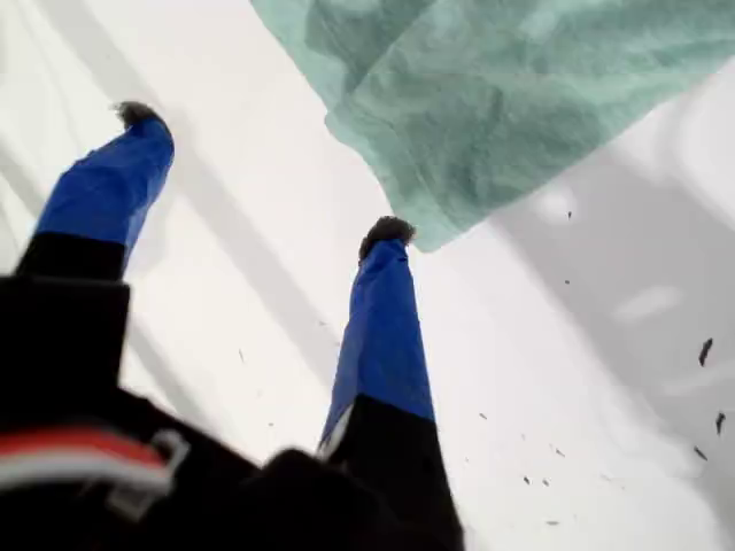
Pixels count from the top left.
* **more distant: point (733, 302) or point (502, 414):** Point (502, 414)
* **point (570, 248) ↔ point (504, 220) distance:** 3cm
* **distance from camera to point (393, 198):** 24cm
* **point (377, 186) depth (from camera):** 24cm
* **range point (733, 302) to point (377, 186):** 14cm
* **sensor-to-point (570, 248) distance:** 21cm
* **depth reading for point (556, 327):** 23cm
